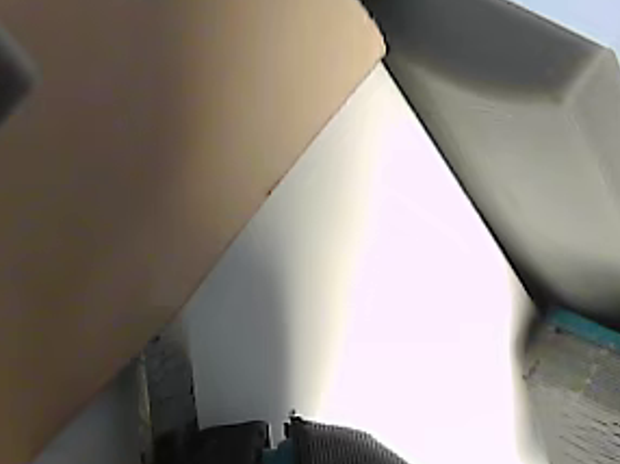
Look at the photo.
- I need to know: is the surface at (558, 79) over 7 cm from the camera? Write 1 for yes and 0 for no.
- 1
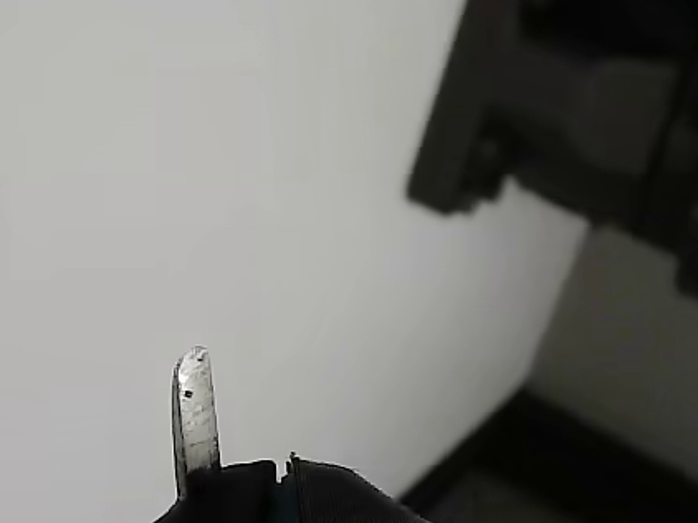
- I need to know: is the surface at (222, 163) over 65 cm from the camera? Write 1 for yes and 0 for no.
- 0
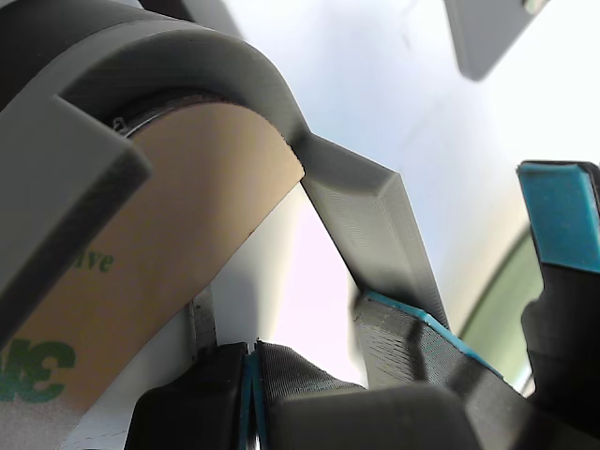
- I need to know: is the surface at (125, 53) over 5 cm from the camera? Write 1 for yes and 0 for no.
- 1
